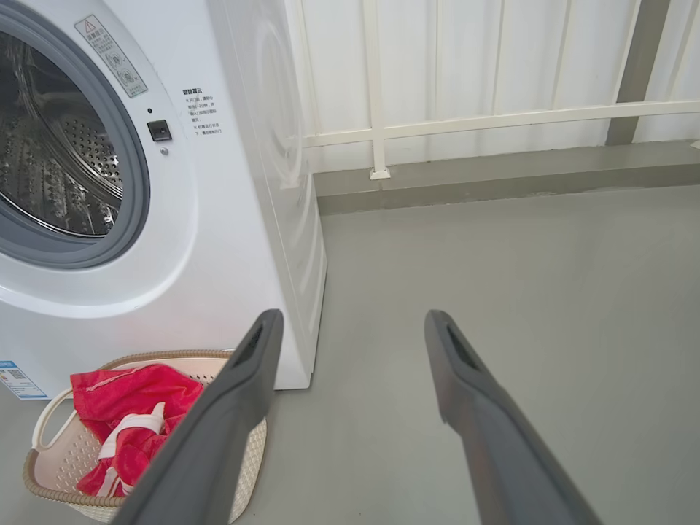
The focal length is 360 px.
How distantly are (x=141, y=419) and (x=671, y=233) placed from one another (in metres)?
1.327

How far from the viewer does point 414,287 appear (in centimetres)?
91.4

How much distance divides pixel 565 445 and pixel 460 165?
3.651 ft

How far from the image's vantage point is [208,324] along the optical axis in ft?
1.828

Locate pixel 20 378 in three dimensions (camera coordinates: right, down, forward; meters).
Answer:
(-0.641, 0.225, 0.647)

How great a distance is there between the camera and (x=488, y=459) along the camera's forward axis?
6.6 centimetres

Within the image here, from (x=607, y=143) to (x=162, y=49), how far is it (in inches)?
65.57

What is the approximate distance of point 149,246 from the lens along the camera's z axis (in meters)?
0.509

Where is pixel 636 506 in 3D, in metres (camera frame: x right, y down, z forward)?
(0.384, 0.326, 0.448)

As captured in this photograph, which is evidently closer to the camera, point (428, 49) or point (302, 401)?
point (302, 401)

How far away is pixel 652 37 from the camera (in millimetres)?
1183

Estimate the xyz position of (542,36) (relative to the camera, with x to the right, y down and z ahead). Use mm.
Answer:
(625, -734, 1218)

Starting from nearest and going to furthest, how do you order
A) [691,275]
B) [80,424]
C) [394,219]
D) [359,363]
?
1. [80,424]
2. [359,363]
3. [691,275]
4. [394,219]

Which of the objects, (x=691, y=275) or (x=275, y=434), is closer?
(x=275, y=434)

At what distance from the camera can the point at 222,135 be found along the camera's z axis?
0.410 metres

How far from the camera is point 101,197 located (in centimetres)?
79.3

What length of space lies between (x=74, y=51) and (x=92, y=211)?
1.466ft

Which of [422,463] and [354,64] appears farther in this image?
[354,64]

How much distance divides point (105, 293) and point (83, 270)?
46 millimetres

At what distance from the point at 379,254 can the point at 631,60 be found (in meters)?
1.074

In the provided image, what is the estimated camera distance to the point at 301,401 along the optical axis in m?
0.649

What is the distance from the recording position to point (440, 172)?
139.4 cm

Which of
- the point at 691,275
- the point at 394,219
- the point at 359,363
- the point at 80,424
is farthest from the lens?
the point at 394,219
